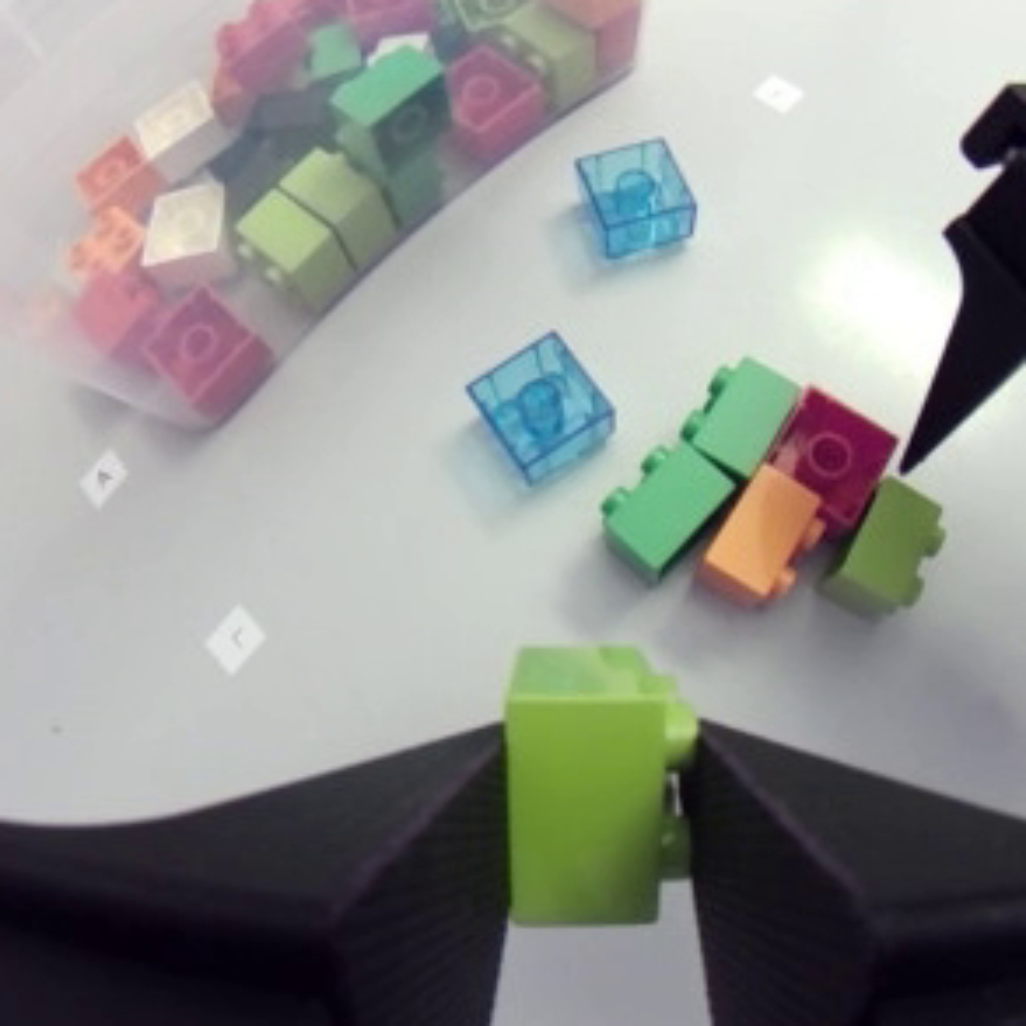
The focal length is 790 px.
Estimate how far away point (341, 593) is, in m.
0.24
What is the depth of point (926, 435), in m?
0.19
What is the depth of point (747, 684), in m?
0.23
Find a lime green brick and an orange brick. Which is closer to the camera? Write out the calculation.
Lime green brick: at (600, 723), depth ~ 9.8 cm
Orange brick: at (768, 530), depth ~ 20.4 cm
Compare the depths: 9.8 < 20.4
Closer: lime green brick
